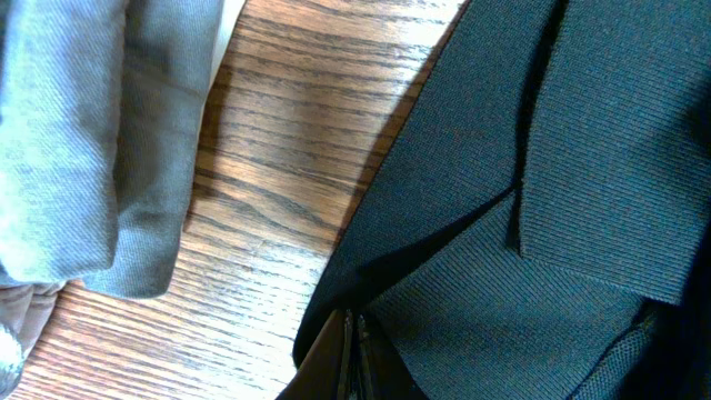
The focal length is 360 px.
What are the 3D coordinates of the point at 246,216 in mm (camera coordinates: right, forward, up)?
(-35, 113, -5)

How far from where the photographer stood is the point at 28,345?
0.12 meters

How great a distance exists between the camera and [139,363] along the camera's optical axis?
129 mm

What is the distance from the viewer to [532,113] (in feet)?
0.33

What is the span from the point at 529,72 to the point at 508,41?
10 mm

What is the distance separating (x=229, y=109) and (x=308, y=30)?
0.03 meters

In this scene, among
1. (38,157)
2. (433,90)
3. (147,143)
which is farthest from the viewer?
(433,90)

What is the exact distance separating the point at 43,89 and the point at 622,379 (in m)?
0.17

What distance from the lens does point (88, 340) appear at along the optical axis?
0.13 m

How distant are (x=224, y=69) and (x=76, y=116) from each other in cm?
5.4

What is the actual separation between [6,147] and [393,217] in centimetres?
8.4

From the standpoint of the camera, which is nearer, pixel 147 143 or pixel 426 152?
pixel 147 143

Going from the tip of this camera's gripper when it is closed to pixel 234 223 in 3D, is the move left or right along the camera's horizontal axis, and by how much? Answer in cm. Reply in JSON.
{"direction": "left", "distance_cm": 3.8}

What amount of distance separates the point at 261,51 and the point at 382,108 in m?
0.04

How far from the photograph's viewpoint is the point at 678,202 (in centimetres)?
10.4

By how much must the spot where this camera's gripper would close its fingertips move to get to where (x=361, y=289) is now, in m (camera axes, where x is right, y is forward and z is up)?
(0.002, 0.017, 0.006)

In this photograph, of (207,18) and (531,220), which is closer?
(207,18)

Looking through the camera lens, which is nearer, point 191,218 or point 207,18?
point 207,18

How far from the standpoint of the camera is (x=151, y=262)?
0.270 feet

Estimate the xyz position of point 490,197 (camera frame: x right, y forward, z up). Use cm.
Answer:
(3.9, 10.7, 0.1)

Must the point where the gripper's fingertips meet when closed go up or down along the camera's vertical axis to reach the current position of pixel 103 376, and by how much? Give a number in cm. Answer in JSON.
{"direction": "down", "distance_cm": 3.0}

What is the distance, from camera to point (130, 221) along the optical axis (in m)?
0.08

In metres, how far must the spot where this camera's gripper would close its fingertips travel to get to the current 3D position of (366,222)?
0.03

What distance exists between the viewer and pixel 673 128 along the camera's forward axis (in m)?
0.10

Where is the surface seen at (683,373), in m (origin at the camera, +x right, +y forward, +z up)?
(0.102, 0.112, -0.054)

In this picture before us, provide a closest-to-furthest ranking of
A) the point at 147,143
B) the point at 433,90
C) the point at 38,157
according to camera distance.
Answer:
the point at 38,157
the point at 147,143
the point at 433,90

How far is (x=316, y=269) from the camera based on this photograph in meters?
0.12
